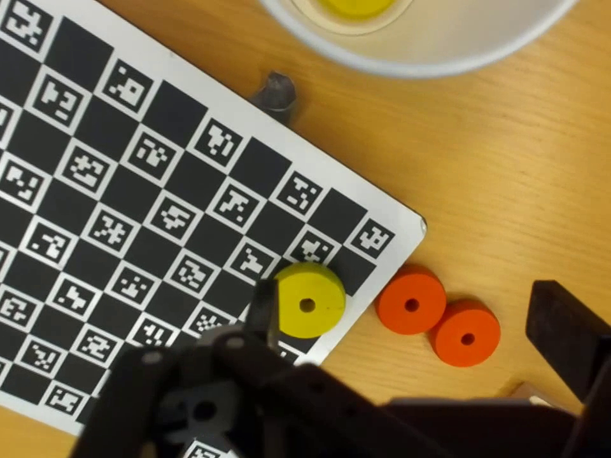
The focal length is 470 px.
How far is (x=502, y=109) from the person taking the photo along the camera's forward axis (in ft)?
0.70

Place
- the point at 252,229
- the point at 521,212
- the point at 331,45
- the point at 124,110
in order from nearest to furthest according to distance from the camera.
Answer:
the point at 331,45 < the point at 124,110 < the point at 252,229 < the point at 521,212

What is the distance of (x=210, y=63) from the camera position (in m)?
0.20

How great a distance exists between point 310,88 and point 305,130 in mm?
18

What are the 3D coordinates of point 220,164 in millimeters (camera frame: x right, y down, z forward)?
(-35, -27, 197)

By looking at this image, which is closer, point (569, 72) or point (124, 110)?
point (124, 110)

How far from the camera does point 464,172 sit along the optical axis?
224 mm

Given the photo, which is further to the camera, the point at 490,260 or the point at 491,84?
the point at 490,260

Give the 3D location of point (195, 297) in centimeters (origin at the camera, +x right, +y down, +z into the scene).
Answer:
(-5.2, 3.2, 22.2)

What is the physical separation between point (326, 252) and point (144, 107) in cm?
9.8

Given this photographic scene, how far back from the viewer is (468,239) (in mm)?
236

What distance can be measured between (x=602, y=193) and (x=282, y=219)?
16.2cm

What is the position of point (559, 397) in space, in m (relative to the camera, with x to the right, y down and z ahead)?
(0.152, 0.101, 0.275)

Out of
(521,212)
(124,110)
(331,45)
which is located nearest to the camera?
(331,45)

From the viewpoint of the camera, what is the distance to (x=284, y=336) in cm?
23.2

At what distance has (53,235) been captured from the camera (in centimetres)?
20.8

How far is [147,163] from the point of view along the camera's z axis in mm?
196

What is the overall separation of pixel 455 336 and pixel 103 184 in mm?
186

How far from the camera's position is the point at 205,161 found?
19.6cm

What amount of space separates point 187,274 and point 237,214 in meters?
0.04

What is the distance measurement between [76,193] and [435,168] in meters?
0.16

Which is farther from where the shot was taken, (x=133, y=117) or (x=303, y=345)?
(x=303, y=345)

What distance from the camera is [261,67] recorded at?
0.20 m
